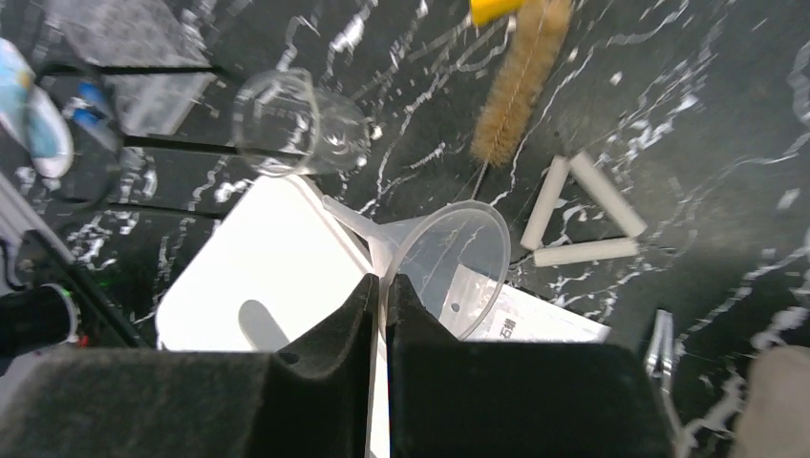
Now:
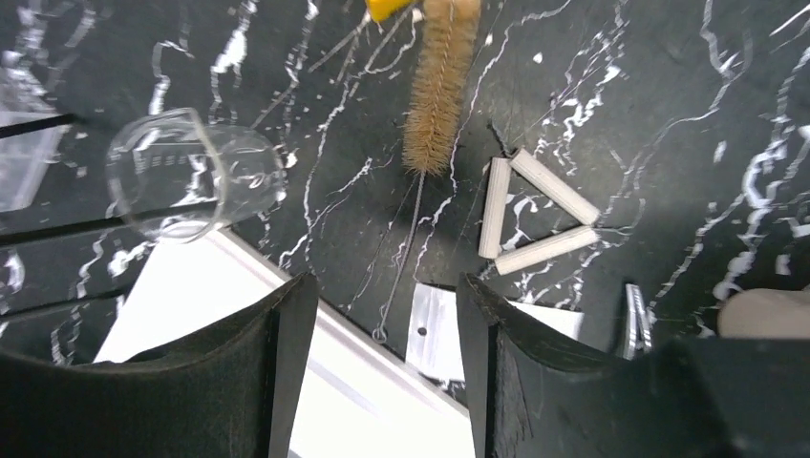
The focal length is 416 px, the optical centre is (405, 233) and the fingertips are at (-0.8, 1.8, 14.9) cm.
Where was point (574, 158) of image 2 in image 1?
[632, 177]
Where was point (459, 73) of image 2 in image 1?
[537, 80]
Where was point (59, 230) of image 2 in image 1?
[193, 145]
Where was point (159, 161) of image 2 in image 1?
[274, 111]
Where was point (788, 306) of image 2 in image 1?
out of view
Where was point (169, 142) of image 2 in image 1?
[285, 97]
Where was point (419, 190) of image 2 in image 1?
[479, 178]
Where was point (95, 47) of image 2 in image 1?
[249, 16]
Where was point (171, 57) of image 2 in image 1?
[302, 32]
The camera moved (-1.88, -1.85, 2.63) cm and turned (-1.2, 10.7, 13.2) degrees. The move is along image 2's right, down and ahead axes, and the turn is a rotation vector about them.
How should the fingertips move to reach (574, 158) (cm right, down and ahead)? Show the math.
Same point in image 1: (632, 177)
Lens distortion: small
With the camera's turn undone = (632, 177) rotated by (1.2, -10.7, -13.2) degrees = (523, 134)
Disparity in x = 523 - 574 = -51 px
Pixels from centre = 523 - 405 = 118 px
Depth = (focal length * move right - pixels from centre * move ahead) / disparity = (416 * (-1.88) - 118 * 2.63) / (-51) = (-782.08 - 310.34) / (-51) = -1092.42 / (-51) = 21.4 cm
Right of the camera = (x - centre x) * depth / focal length = (574 - 405) * 21.4 / 416 = 8.7 cm
Down from the camera = (y - centre y) * depth / focal length = (158 - 233) * 21.4 / 416 = -3.9 cm
From the fingertips = (right, down, depth) - fingertips = (8.7, -3.9, 21.4) - (-0.8, 1.8, 14.9) = (9.5, -5.7, 6.5) cm
Between the fingers? no
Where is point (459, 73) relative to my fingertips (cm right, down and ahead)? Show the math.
Same point in image 1: (537, 80)
Lens distortion: small
With the camera's turn undone = (537, 80) rotated by (1.2, -10.7, -13.2) degrees = (419, 58)
Disparity in x = 419 - 459 = -40 px
Pixels from centre = 419 - 405 = 14 px
Depth = (focal length * move right - pixels from centre * move ahead) / disparity = (416 * (-1.88) - 14 * 2.63) / (-40) = (-782.08 - 36.82) / (-40) = -818.9 / (-40) = 20.5 cm
Right of the camera = (x - centre x) * depth / focal length = (459 - 405) * 20.5 / 416 = 2.7 cm
Down from the camera = (y - centre y) * depth / focal length = (73 - 233) * 20.5 / 416 = -7.9 cm
From the fingertips = (right, down, depth) - fingertips = (2.7, -7.9, 20.5) - (-0.8, 1.8, 14.9) = (3.5, -9.7, 5.6) cm
Between the fingers? no
